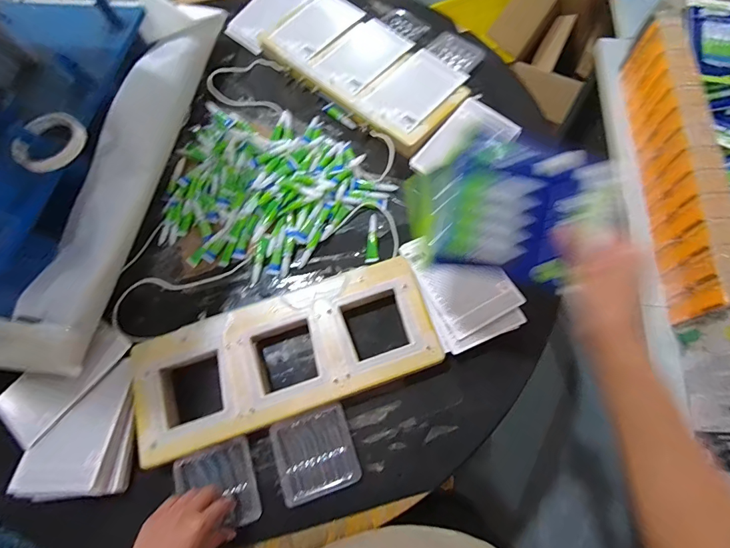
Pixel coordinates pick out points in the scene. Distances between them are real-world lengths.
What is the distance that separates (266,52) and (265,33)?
53mm

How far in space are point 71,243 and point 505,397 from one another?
0.678 m

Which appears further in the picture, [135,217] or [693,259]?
[135,217]

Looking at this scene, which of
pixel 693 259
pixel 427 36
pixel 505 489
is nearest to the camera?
pixel 693 259

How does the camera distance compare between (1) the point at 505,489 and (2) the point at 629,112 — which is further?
(1) the point at 505,489

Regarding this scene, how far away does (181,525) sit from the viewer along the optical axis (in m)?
0.443

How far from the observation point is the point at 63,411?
56.6 cm

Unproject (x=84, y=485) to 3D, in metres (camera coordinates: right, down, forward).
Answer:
(-0.351, 0.264, 0.514)

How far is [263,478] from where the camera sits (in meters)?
0.542

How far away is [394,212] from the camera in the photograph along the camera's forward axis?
2.160ft

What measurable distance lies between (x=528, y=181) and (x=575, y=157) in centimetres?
4.5

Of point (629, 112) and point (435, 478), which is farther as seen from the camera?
point (629, 112)

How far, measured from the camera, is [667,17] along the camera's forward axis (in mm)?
610

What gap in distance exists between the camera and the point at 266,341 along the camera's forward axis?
0.597m

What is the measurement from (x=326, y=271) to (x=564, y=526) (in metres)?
1.184

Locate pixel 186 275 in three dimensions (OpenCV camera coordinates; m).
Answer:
(-0.294, 0.000, 0.652)

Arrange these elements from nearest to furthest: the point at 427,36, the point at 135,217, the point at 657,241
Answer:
the point at 657,241 → the point at 135,217 → the point at 427,36

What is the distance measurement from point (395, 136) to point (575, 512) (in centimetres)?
125.5

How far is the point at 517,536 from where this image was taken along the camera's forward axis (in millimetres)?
1145

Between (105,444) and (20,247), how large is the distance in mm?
293

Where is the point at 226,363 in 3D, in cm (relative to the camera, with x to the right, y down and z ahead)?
(-19.5, 12.5, 55.9)

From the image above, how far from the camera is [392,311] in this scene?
0.600m

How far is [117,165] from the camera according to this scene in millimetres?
637
